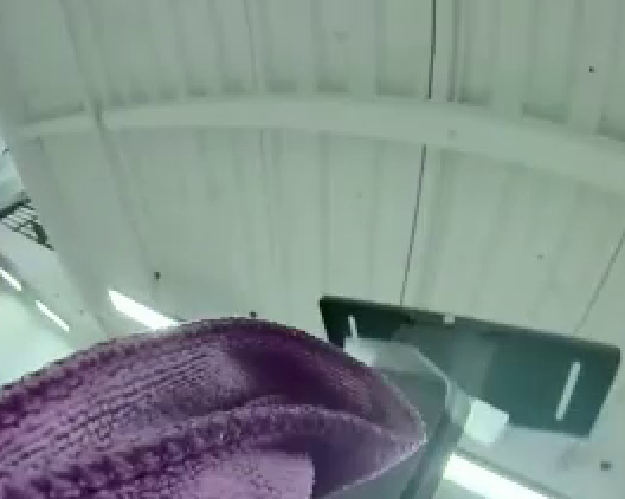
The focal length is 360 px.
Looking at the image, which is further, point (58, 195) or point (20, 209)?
point (20, 209)

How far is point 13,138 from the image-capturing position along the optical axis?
2661mm

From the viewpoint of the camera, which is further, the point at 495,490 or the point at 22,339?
the point at 22,339

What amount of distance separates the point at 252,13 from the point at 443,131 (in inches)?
35.96

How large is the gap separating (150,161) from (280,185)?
0.96 m

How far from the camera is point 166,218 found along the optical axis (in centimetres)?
232.4

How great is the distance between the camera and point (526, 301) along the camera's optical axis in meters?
1.30

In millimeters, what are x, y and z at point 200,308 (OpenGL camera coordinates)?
(-879, -448, -2688)

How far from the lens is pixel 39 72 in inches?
89.45

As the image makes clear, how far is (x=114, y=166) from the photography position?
229.3 cm

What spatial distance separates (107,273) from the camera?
3.11m

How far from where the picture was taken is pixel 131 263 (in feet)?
9.19

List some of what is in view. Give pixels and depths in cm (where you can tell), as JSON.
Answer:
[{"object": "dark plate", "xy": [472, 351], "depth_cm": 22.7}, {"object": "cloth", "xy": [129, 483]}]

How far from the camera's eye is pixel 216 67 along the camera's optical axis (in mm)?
1581

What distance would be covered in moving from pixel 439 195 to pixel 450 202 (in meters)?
0.05

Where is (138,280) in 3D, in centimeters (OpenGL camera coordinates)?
(-150.3, -22.6, -288.7)

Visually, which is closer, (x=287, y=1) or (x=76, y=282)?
(x=287, y=1)

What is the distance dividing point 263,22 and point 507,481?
235.9 centimetres
